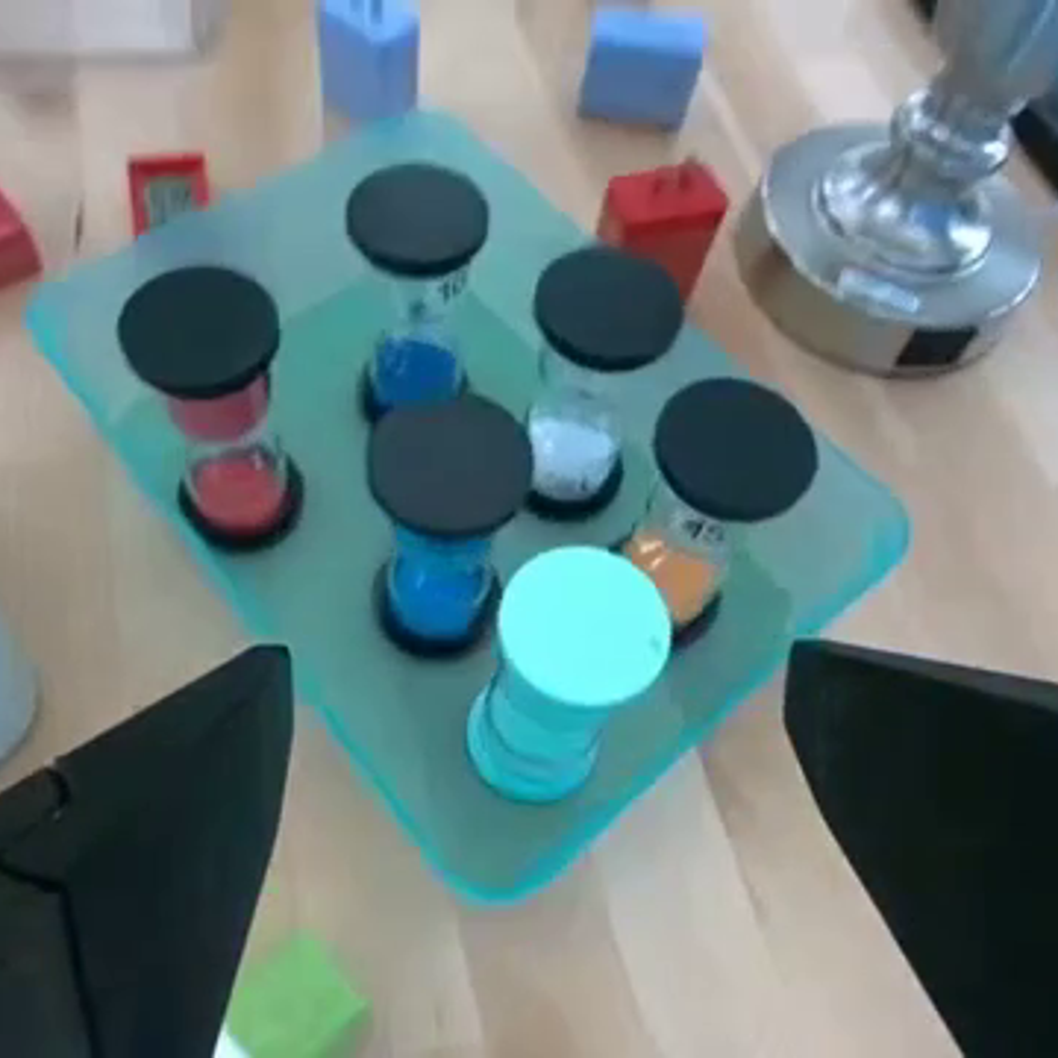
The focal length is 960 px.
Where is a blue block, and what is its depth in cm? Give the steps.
Pixel: (633, 92)
Edge pixels: (588, 57), (698, 75)
Size in the image = √((698 - 588)² + (75 - 57)²) = 111 px
Physical size ≈ 5.5 cm
Distance = focal length · physical size / size in the image = 960 · 5.5 / 111 = 47.6 cm
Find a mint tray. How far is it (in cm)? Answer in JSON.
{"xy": [392, 700], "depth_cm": 33.1}
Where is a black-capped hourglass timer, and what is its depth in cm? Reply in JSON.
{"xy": [195, 324], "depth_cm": 27.7}
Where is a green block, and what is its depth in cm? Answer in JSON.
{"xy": [301, 1009], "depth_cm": 25.3}
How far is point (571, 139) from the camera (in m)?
0.485
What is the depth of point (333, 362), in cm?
40.2
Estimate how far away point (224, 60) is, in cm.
49.3
